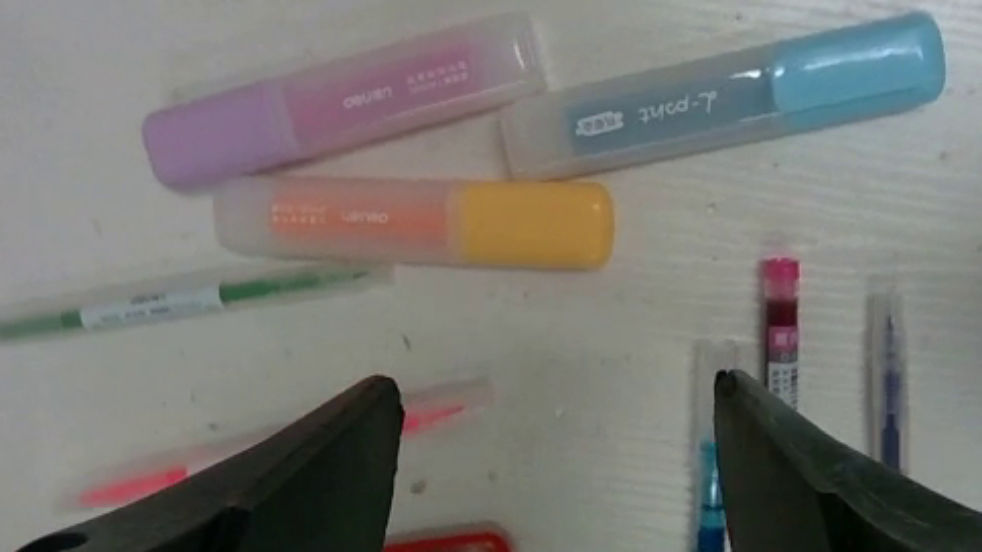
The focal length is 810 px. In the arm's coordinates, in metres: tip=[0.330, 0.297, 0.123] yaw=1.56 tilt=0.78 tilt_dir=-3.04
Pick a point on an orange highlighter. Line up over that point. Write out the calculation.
Orange highlighter: at (384, 220)
Where the gripper would land: (600, 322)
Gap right in the image ≈ -0.059 m
Gap up in the image ≈ 0.031 m
Image right, in the arm's axes = (cos(yaw), sin(yaw)) = (cos(1.56), sin(1.56)) = (0.011, 1.000)
Image up, in the arm's axes = (-sin(yaw), cos(yaw)) = (-1.000, 0.011)
Move = gap right · image right + gap up · image up = -0.059 · (0.011, 1.000) + 0.031 · (-1.000, 0.011) = (-0.032, -0.059) m
New position = tip + move = (0.330, 0.297) + (-0.032, -0.059) = (0.298, 0.238) m
Distance to move = √((-0.032)² + (-0.059)²) = 0.067 m
Lined up to begin with (within 0.02 m)? 0.067 ≥ 0.02, so no
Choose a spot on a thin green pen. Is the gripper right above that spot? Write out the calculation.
Thin green pen: at (181, 301)
Where the gripper would land: (600, 322)
Gap right in the image ≈ -0.130 m
Gap up in the image ≈ 0.007 m
Image right, in the arm's axes = (cos(yaw), sin(yaw)) = (cos(1.56), sin(1.56)) = (0.011, 1.000)
Image up, in the arm's axes = (-sin(yaw), cos(yaw)) = (-1.000, 0.011)
Move = gap right · image right + gap up · image up = -0.130 · (0.011, 1.000) + 0.007 · (-1.000, 0.011) = (-0.008, -0.130) m
New position = tip + move = (0.330, 0.297) + (-0.008, -0.130) = (0.322, 0.167) m
Distance to move = √((-0.008)² + (-0.130)²) = 0.130 m
Lined up (within 0.02 m)? 0.130 ≥ 0.02, so no
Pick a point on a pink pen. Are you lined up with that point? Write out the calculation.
Pink pen: at (429, 406)
Where the gripper would land: (600, 322)
Gap right in the image ≈ -0.054 m
Gap up in the image ≈ -0.027 m
Image right, in the arm's axes = (cos(yaw), sin(yaw)) = (cos(1.56), sin(1.56)) = (0.011, 1.000)
Image up, in the arm's axes = (-sin(yaw), cos(yaw)) = (-1.000, 0.011)
Move = gap right · image right + gap up · image up = -0.054 · (0.011, 1.000) + (-0.027) · (-1.000, 0.011) = (0.026, -0.054) m
New position = tip + move = (0.330, 0.297) + (0.026, -0.054) = (0.356, 0.243) m
Distance to move = √(0.026² + (-0.054)²) = 0.060 m
Lined up (within 0.02 m)? 0.060 ≥ 0.02, so no
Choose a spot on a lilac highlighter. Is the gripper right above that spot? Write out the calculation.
Lilac highlighter: at (469, 67)
Where the gripper would land: (600, 322)
Gap right in the image ≈ -0.035 m
Gap up in the image ≈ 0.073 m
Image right, in the arm's axes = (cos(yaw), sin(yaw)) = (cos(1.56), sin(1.56)) = (0.011, 1.000)
Image up, in the arm's axes = (-sin(yaw), cos(yaw)) = (-1.000, 0.011)
Move = gap right · image right + gap up · image up = -0.035 · (0.011, 1.000) + 0.073 · (-1.000, 0.011) = (-0.073, -0.034) m
New position = tip + move = (0.330, 0.297) + (-0.073, -0.034) = (0.257, 0.263) m
Distance to move = √((-0.073)² + (-0.034)²) = 0.081 m
Lined up (within 0.02 m)? 0.081 ≥ 0.02, so no
